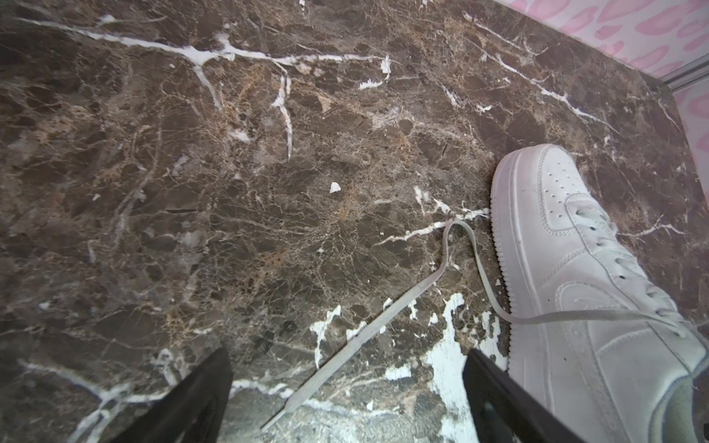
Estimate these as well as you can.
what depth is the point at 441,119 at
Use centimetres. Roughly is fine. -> 27
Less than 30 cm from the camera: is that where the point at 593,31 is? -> No
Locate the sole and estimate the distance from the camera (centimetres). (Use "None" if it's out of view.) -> 514,246, 24 cm
